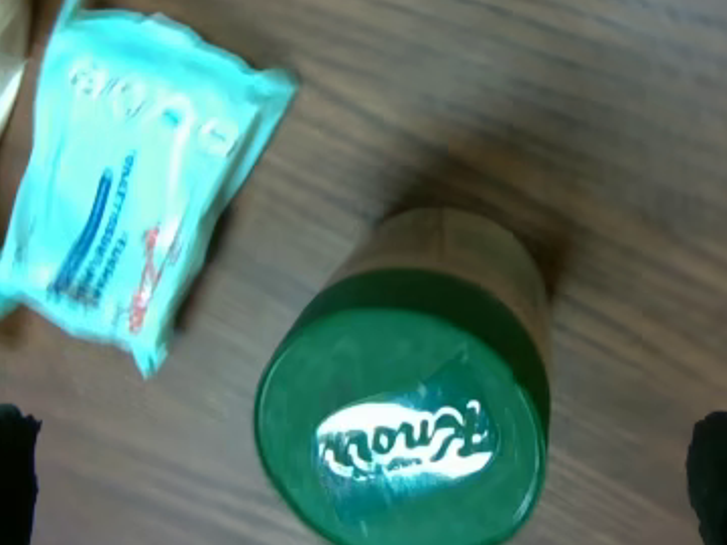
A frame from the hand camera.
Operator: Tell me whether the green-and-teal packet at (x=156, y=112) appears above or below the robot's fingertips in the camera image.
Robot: above
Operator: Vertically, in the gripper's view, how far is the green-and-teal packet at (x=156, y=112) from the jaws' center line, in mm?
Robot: 12 mm up
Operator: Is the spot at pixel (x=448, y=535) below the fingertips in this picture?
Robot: yes
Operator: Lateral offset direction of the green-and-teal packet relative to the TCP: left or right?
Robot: left
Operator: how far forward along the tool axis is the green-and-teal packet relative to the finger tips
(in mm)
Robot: approximately 125 mm
